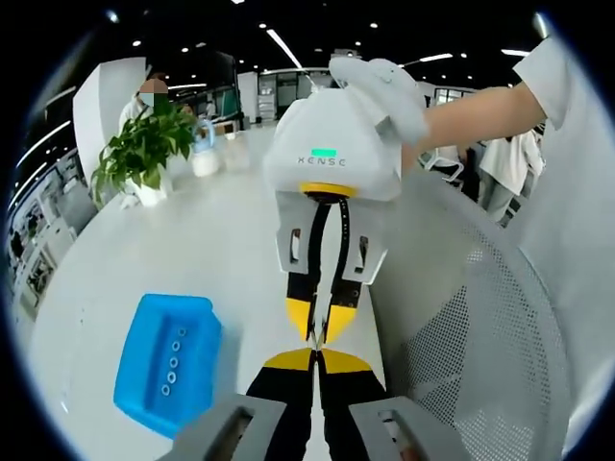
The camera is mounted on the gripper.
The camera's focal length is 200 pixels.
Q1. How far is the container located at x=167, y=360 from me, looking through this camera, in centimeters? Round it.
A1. 18

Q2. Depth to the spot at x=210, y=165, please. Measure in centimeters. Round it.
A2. 59

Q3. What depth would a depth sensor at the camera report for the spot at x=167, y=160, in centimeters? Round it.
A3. 44

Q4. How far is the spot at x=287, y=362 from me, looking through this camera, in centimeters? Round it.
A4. 8

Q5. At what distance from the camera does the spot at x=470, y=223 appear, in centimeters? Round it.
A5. 18

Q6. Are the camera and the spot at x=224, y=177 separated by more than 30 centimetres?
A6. Yes

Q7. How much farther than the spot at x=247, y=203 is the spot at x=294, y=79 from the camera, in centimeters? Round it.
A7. 345

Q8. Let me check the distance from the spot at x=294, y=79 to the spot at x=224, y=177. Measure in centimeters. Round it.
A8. 543

